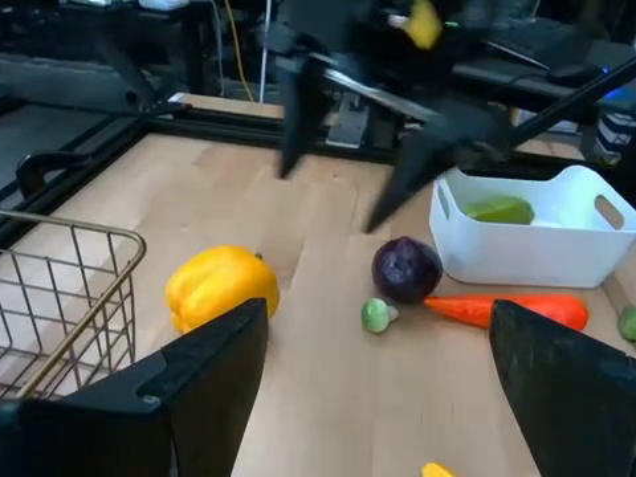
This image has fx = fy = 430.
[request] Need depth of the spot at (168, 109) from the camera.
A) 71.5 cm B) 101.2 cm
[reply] A
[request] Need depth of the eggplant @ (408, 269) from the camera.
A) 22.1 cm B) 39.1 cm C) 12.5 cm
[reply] B
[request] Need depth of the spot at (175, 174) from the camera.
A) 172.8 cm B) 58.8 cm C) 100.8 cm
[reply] B
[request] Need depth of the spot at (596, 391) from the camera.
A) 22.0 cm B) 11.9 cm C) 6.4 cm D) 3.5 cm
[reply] C
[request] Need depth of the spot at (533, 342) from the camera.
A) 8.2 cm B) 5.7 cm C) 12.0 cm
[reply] A
